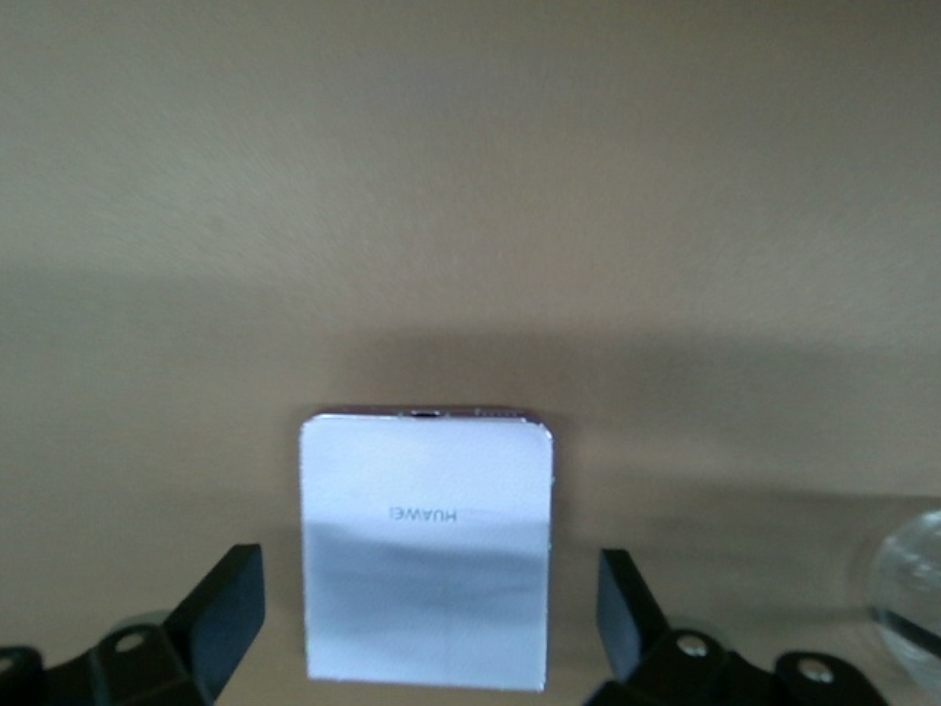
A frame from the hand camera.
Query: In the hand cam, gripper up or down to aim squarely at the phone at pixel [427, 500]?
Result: up
